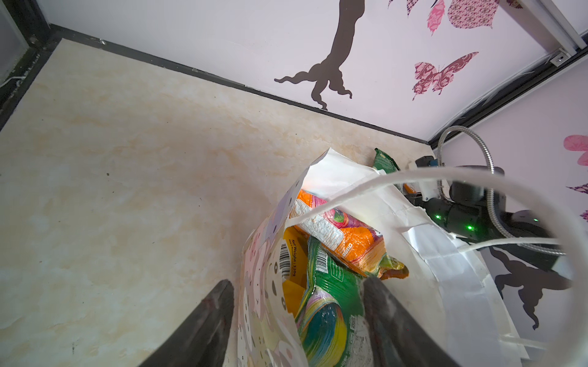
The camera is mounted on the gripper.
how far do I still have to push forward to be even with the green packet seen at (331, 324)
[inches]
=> 2.1in
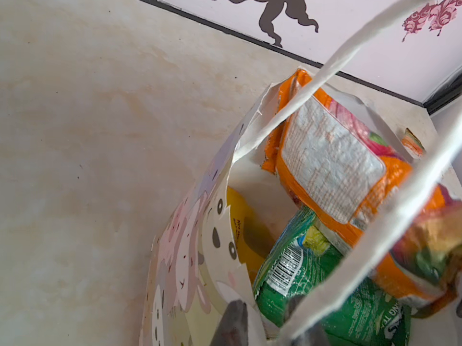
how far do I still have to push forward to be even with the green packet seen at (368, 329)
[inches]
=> 3.4in
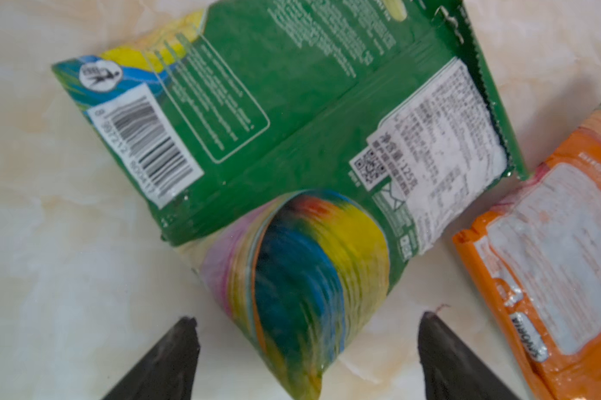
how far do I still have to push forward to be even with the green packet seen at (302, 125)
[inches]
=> 1.2in
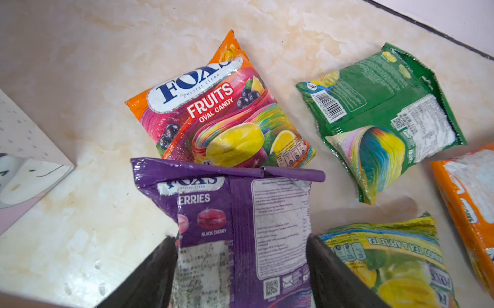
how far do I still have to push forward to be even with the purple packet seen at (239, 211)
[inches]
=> 0.6in
